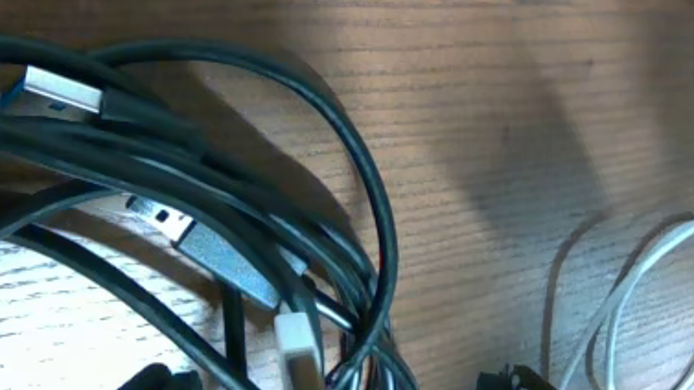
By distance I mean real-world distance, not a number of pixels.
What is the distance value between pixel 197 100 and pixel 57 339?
58mm

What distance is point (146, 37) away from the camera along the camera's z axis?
0.12 m

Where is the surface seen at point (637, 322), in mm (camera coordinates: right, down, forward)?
(118, 52, 244)

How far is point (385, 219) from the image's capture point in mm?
151

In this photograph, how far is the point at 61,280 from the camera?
0.398ft

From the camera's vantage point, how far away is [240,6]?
125mm

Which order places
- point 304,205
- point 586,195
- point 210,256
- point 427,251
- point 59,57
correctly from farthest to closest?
point 586,195, point 427,251, point 304,205, point 210,256, point 59,57

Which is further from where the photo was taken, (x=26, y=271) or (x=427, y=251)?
(x=427, y=251)

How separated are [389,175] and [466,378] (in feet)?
0.26

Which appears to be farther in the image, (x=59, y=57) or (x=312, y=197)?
(x=312, y=197)

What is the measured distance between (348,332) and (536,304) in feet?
0.28

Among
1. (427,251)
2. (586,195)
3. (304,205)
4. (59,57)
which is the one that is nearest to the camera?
(59,57)

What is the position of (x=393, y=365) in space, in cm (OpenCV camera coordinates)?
(1.2, 4.5, 15.9)

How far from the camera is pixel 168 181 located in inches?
4.30

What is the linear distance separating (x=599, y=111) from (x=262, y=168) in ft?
0.39

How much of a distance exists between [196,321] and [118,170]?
0.165 feet

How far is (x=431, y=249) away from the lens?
0.567 ft

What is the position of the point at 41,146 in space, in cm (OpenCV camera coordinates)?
(-5.0, -0.8, 9.6)

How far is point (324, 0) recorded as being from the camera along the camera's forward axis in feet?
0.44

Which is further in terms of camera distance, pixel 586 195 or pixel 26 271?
pixel 586 195

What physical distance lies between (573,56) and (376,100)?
72 millimetres

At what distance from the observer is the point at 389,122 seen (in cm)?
15.3

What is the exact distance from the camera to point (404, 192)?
0.530 ft
